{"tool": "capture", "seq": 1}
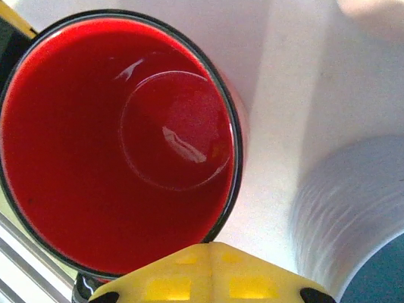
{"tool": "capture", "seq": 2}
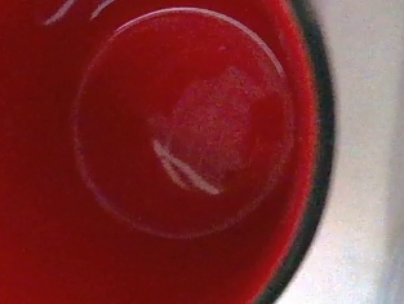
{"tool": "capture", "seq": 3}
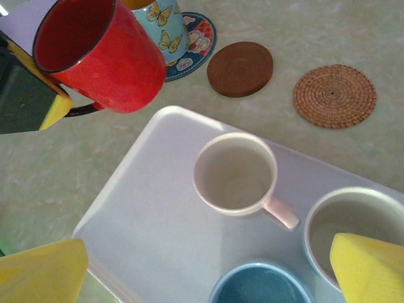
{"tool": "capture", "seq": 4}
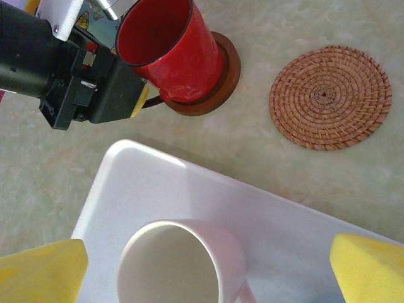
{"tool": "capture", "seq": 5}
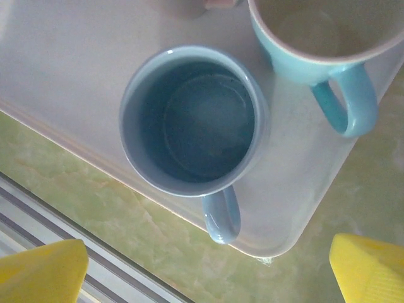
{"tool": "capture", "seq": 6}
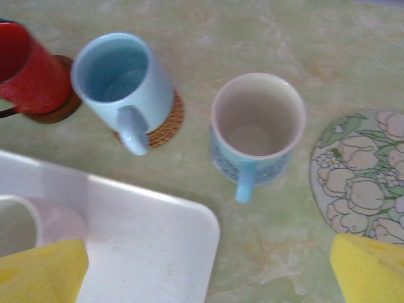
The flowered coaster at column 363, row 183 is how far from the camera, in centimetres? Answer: 29.9
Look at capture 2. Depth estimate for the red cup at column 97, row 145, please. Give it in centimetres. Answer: 15.2
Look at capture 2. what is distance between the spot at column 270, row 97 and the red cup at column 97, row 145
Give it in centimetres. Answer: 5.2
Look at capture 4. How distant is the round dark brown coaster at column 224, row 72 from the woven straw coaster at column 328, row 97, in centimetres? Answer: 11.4
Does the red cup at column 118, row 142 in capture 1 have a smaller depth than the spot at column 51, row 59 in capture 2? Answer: No.
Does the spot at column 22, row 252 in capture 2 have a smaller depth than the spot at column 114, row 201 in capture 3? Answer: Yes.
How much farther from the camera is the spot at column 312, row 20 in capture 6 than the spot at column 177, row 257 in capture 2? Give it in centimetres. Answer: 22.9
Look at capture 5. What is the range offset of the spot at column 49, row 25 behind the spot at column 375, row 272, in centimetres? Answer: 18.8
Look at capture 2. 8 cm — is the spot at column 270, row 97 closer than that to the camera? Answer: No.
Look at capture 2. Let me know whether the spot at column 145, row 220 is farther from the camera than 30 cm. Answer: No.
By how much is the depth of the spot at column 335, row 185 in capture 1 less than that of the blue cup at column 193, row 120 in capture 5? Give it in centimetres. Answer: 9.9
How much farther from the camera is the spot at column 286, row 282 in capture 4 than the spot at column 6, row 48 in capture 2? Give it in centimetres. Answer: 10.1
